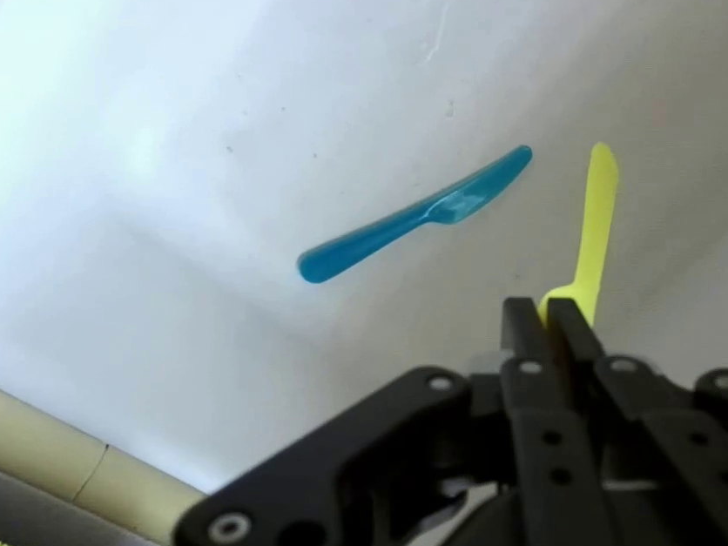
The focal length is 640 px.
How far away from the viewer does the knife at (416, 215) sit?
I'd say 42.7 cm.
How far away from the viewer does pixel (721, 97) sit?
I'd say 40.7 cm.
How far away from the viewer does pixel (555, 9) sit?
I'd say 38.0 cm.
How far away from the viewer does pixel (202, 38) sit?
I'd say 37.2 cm.
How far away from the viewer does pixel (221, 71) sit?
I'd say 38.2 cm.
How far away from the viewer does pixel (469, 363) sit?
I'd say 48.3 cm.
